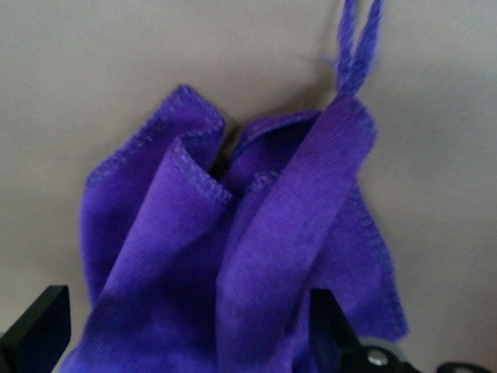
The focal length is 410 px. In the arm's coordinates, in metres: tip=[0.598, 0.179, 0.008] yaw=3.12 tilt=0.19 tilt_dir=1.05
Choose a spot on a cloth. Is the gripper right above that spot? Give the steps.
Cloth: pixel (204, 264)
Where the gripper would land: (193, 296)
Gap right in the picture ≈ 0.007 m
Gap up in the picture ≈ 0.021 m
Picture right, in the arm's axes = (cos(yaw), sin(yaw)) = (cos(3.12), sin(3.12)) = (-1.000, 0.022)
Picture up, in the arm's axes = (-sin(yaw), cos(yaw)) = (-0.022, -1.000)
Move = gap right × picture right + gap up × picture up = 0.007 × (-1.000, 0.022) + 0.021 × (-0.022, -1.000) = (-0.007, -0.021) m
Target = tip + move = (0.598, 0.179) + (-0.007, -0.021) = (0.591, 0.158) m
Length of the move = √((-0.007)² + (-0.021)²) = 0.022 m
Lined up (within 0.02 m)? 0.022 ≥ 0.02, so no
